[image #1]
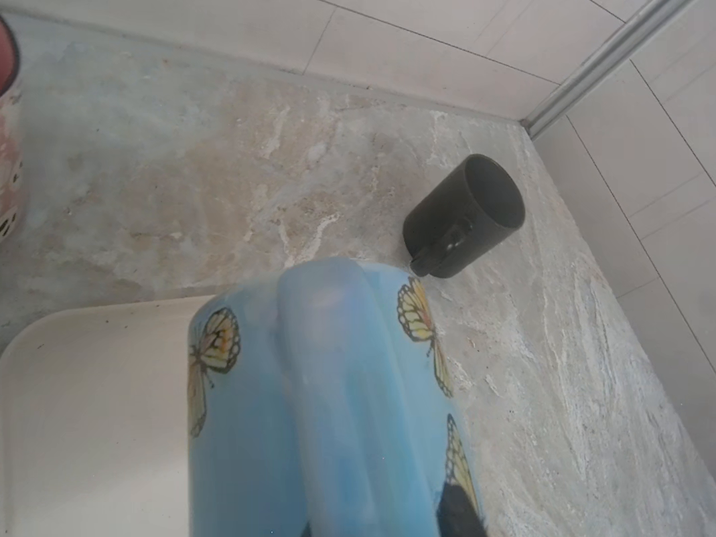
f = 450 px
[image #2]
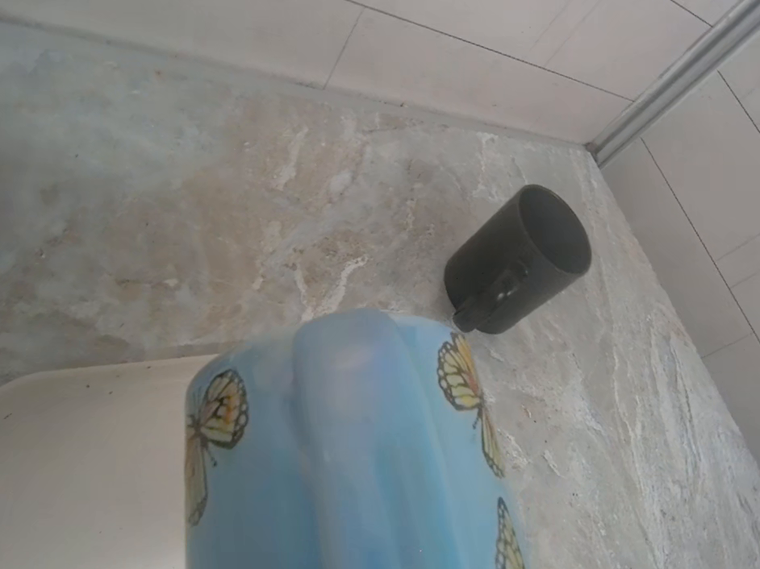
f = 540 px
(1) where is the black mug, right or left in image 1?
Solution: right
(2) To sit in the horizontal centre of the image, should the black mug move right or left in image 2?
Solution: left
